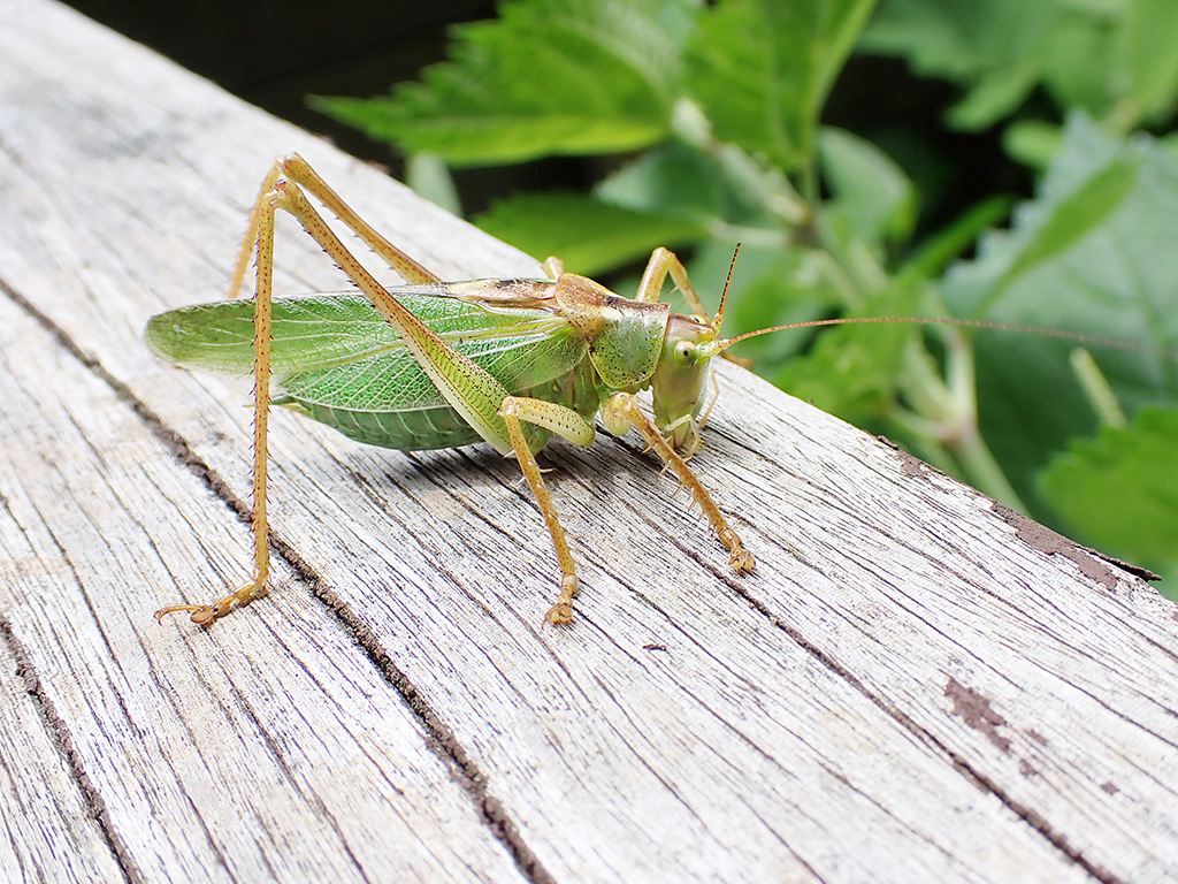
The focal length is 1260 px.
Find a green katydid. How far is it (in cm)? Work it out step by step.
Pixel: (457, 360)
Endpoints: (151, 326), (951, 320)
Apparent size = √((951 − 151)² + (326 − 320)²) = 800 px
Physical size ≈ 6.2 cm
Distance = focal length × physical size ÷ apparent size = 1260 × 6.2 ÷ 800 = 9.8 cm
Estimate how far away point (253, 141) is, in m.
0.137
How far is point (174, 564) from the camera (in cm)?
8.9
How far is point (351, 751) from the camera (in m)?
0.074
